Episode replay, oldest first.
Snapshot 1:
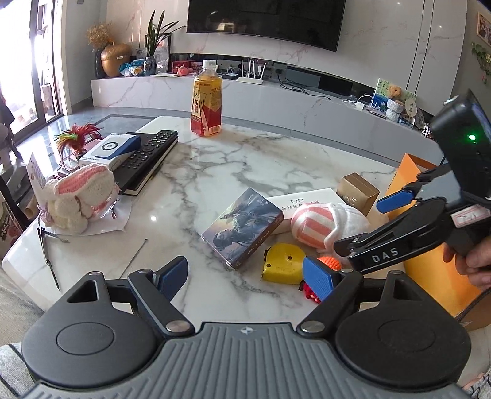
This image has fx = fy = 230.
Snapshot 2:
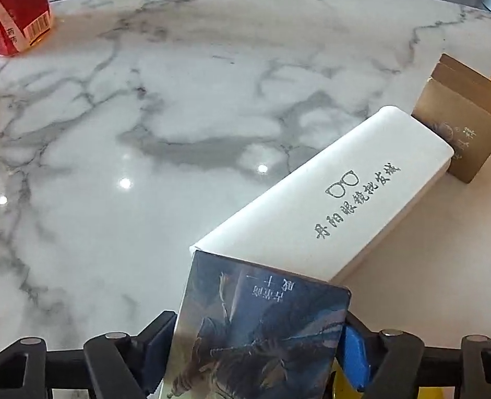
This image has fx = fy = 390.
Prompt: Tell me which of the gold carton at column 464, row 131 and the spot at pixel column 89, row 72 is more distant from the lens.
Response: The spot at pixel column 89, row 72.

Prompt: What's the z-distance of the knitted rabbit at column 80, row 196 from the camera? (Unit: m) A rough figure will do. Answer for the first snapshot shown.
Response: ~0.24 meters.

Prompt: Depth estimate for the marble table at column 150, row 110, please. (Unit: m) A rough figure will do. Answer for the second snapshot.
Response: ~0.25 meters.

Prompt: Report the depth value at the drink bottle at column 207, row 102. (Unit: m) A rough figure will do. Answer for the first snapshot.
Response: ~0.46 meters.

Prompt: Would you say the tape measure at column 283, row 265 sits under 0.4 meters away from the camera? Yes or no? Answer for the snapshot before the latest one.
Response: Yes.

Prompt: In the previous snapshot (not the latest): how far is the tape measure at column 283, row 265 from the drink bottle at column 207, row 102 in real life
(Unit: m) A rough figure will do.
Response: ~0.39 meters.

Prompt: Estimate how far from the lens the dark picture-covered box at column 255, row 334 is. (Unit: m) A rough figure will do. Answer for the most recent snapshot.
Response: ~0.12 meters.

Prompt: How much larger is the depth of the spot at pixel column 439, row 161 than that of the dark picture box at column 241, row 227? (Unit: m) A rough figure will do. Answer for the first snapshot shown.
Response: ~1.20 meters.

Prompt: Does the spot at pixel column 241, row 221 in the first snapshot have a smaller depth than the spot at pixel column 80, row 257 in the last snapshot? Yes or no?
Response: No.

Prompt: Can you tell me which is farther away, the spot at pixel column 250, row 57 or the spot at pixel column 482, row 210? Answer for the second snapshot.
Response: The spot at pixel column 250, row 57.

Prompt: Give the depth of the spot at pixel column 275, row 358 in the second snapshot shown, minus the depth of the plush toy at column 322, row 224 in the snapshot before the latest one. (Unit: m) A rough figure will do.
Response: -0.14 meters.

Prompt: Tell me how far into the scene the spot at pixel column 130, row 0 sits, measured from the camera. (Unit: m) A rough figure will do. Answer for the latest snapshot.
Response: ~0.35 meters.

